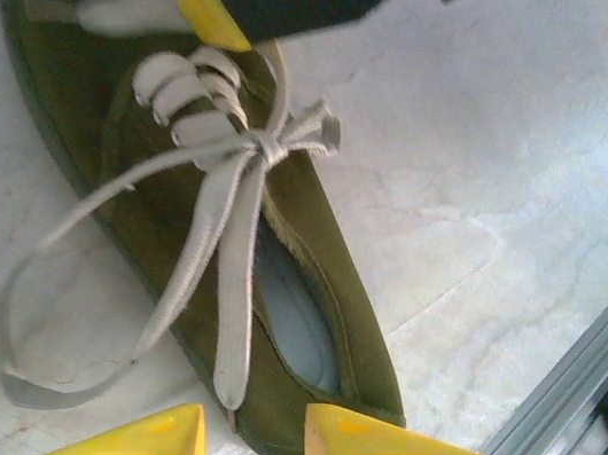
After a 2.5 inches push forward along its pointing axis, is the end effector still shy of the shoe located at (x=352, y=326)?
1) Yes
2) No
1
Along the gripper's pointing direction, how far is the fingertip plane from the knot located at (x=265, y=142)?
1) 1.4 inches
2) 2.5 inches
2
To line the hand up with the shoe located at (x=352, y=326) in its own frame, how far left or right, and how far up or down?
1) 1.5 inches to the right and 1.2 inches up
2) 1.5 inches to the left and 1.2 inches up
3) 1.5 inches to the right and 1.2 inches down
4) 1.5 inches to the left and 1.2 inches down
3
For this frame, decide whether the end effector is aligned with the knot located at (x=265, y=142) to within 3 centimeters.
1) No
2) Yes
1
